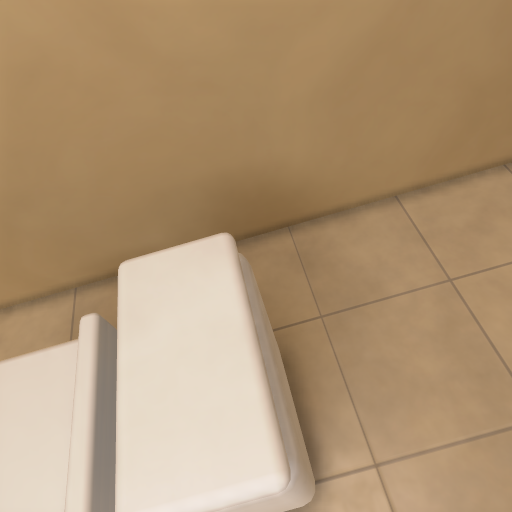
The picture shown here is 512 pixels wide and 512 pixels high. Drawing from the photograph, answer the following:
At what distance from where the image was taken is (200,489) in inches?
12.42

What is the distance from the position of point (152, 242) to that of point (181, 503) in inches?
27.26

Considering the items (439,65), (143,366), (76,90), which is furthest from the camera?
(439,65)

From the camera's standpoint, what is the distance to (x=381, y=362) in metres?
0.749

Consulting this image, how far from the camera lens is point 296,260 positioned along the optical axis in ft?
3.045

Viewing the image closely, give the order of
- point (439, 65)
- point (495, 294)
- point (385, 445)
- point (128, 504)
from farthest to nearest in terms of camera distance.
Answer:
1. point (495, 294)
2. point (439, 65)
3. point (385, 445)
4. point (128, 504)

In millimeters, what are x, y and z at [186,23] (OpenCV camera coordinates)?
(-107, -357, 566)

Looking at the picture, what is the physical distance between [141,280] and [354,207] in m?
0.693

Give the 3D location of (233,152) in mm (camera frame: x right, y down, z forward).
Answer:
(-47, -216, 770)

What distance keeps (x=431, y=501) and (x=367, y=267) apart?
46.6cm

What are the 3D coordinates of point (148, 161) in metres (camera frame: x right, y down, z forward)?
(-0.217, -0.190, 0.743)

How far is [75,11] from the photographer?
525 millimetres

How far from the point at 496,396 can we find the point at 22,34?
98.2 centimetres

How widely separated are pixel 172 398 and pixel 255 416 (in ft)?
0.281

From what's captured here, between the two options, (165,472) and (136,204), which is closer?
(165,472)

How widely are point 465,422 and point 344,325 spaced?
27.6 cm

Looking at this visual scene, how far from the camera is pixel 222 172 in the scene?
80.5cm

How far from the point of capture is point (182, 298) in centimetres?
43.1

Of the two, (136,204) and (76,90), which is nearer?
(76,90)

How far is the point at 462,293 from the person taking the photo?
80.3 cm

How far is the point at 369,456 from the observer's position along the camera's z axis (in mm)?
659

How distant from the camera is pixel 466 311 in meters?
0.779

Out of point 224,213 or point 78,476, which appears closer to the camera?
point 78,476
